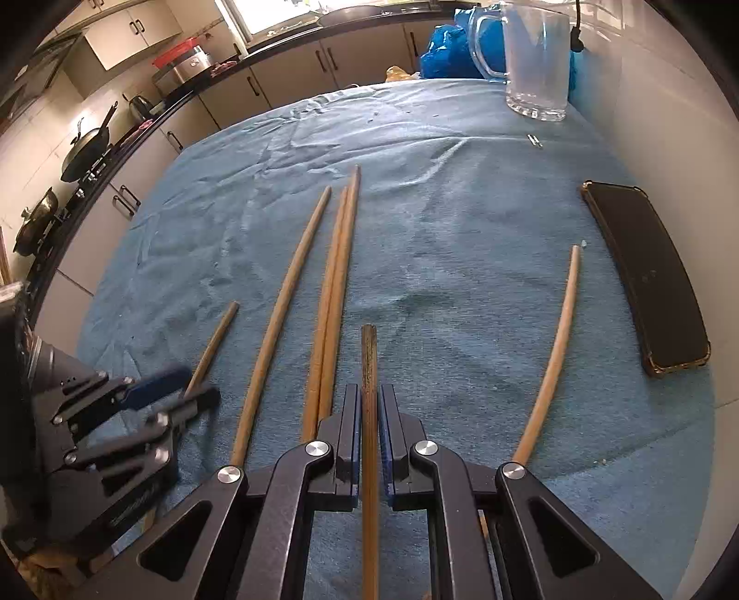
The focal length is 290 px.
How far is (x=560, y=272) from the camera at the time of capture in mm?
147

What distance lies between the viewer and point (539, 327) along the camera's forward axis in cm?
13.7

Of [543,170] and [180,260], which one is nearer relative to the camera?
[543,170]

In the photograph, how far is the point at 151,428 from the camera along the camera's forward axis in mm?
107

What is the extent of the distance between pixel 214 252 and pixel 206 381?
12.3 cm

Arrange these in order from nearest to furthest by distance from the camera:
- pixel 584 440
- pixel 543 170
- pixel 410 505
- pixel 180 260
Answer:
pixel 410 505
pixel 584 440
pixel 543 170
pixel 180 260

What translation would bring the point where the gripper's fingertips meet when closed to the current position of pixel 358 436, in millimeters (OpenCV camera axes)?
(-3, 1, -45)

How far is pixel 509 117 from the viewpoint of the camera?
22.8 centimetres

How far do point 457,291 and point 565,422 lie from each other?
9.7cm

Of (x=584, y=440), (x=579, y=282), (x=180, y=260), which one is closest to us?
(x=584, y=440)

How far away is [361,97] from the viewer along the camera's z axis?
31.3cm

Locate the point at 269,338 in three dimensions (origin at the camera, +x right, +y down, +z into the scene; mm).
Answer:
(-59, 12, 171)

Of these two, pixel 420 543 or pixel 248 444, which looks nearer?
pixel 420 543

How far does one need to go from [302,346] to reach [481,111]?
0.32 meters

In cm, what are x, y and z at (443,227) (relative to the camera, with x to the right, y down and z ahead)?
(5.4, -6.2, 18.0)

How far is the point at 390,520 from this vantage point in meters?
0.11

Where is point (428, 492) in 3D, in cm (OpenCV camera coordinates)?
(1.8, 4.7, 6.5)

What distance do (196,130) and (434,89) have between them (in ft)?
4.58

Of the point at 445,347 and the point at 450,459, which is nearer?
the point at 450,459

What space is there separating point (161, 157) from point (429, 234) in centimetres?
135.7

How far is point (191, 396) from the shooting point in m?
0.15

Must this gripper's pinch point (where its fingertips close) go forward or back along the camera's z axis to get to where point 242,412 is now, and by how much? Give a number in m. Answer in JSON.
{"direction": "forward", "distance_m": 0.026}

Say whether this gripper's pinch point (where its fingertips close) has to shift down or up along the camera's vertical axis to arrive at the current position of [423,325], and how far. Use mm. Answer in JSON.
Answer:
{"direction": "up", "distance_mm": 33}

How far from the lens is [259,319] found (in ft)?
0.60

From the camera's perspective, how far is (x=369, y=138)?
0.825 feet

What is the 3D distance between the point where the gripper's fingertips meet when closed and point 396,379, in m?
0.02

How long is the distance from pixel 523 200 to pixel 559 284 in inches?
2.96
